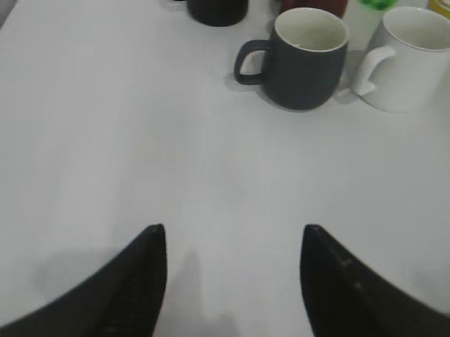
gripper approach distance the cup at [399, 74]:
27 centimetres.
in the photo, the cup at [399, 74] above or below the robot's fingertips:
Above.
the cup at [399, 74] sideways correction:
Right: 18 centimetres.
